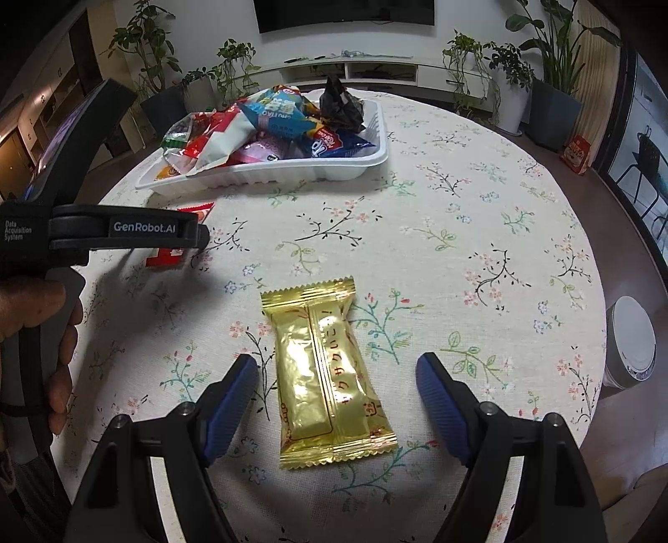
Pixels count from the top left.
Query: Of the two, the strawberry packet at (165, 257) and the gold snack packet at (330, 376), which is closest to the camera?
Result: The gold snack packet
Query: what depth is the tray at (267, 176) at
[inches]
Result: 7.9 inches
Query: Give me the depth of pixel (420, 417). [inches]
Result: 4.1 inches
Query: does pixel (439, 82) sit closer to the lens than pixel (346, 344) does
Result: No
Query: Where along the depth axis is pixel (342, 255), counting from the camera (inches)?
Result: 6.4 inches
Query: please estimate depth for pixel (358, 373)
[inches]
Result: 4.2 inches
Query: What is the Euclidean distance between the tray at (267, 176) and the strawberry packet at (165, 257) (inches)?
Result: 4.3 inches
Query: Please compare pixel (223, 272) and pixel (352, 451) and say which is nearer to the camera.
Result: Pixel (352, 451)
